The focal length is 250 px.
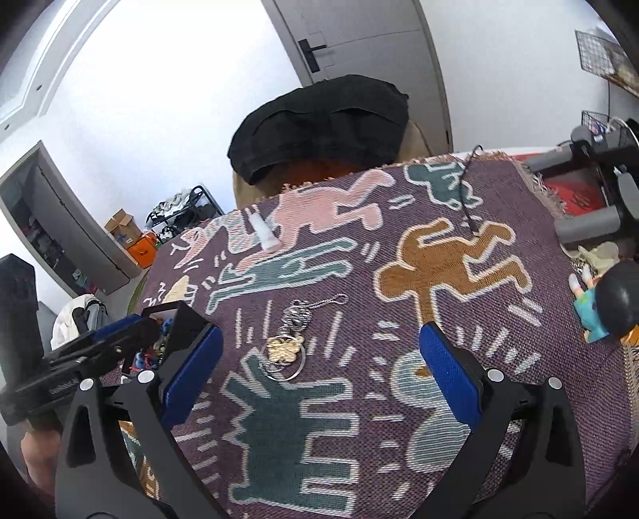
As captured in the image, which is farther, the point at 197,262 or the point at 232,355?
the point at 197,262

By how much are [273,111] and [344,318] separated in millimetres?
549

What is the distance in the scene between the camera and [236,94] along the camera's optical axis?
4.223 ft

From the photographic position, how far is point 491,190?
289 mm

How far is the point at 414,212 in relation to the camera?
0.317 meters

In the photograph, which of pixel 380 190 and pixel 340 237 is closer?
pixel 340 237

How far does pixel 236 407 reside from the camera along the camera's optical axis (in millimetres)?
218

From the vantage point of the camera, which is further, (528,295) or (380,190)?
(380,190)

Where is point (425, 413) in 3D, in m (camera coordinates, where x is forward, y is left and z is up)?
(0.159, -0.087, -0.130)

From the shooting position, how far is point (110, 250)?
6.700 feet

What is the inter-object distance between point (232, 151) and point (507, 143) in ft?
3.689

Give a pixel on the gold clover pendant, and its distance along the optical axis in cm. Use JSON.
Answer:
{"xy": [284, 348], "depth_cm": 24.6}

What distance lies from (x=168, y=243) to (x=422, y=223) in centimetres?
56.1

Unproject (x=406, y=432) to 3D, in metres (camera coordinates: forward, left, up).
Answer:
(0.154, -0.071, -0.144)

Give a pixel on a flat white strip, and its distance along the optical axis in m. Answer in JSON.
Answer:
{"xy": [266, 236], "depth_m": 0.394}

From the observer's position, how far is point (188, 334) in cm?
27.3

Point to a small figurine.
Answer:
(603, 308)

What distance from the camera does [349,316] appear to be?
9.95 inches

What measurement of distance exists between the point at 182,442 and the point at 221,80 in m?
1.760

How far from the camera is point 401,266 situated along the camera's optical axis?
0.270 m

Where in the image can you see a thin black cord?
(461, 190)
